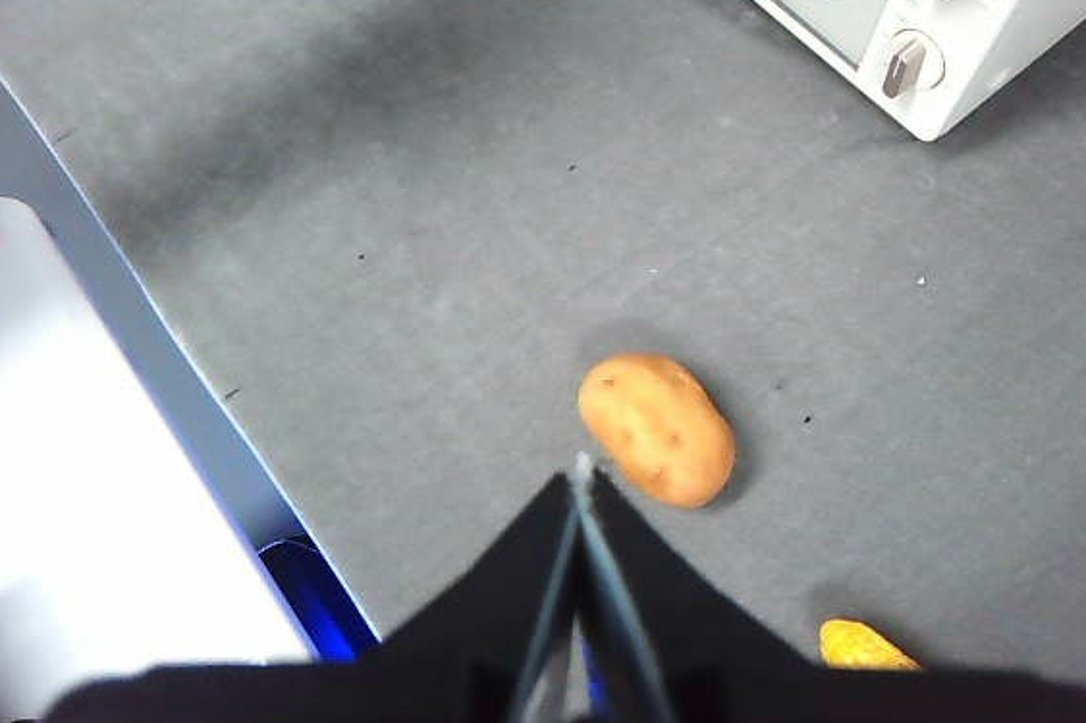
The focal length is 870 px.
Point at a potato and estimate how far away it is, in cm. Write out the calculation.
Pixel: (647, 409)
Edge pixels: (609, 359), (712, 496)
Span in pixels = sqrt((712 - 609)**2 + (496 - 359)**2) = 171 px
True span ~ 8.8 cm
Distance = focal length * true span / span in pixels = 870 * 8.8 / 171 = 44.8 cm
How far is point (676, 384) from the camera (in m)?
0.447
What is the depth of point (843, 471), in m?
0.481
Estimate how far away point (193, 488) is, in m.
0.475
